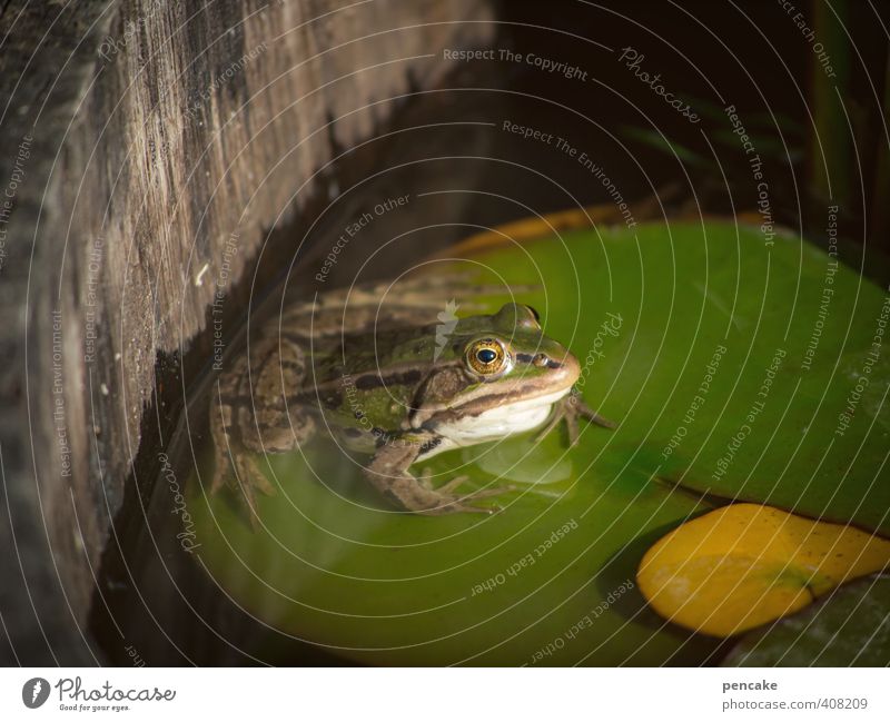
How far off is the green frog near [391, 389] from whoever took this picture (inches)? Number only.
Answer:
7.6
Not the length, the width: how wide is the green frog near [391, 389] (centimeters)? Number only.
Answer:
3.4
